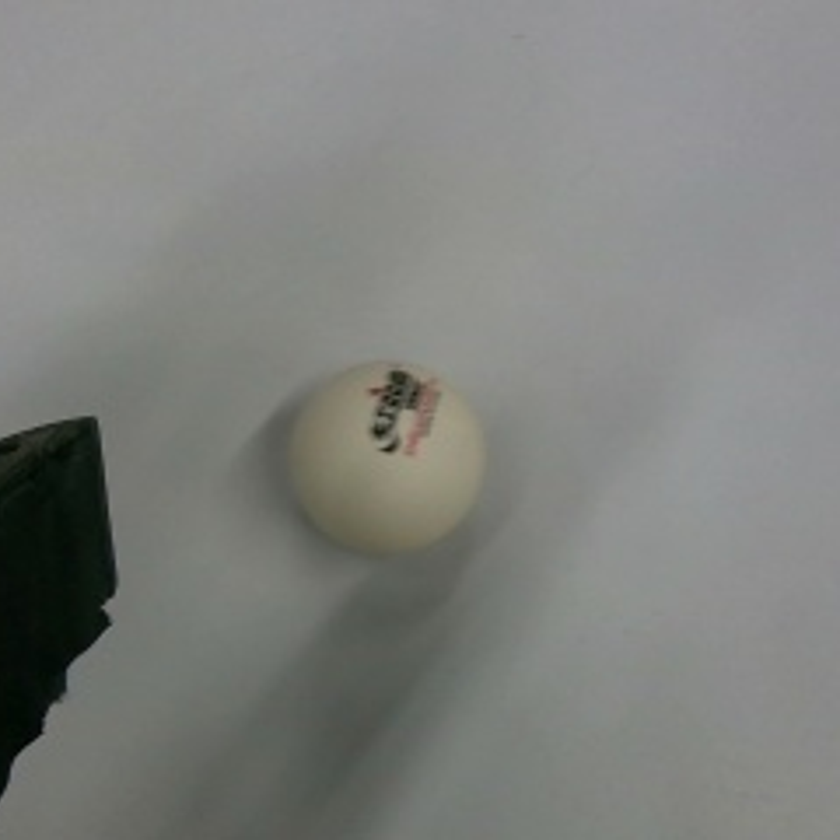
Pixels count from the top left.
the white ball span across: 39 mm
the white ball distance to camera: 140 mm
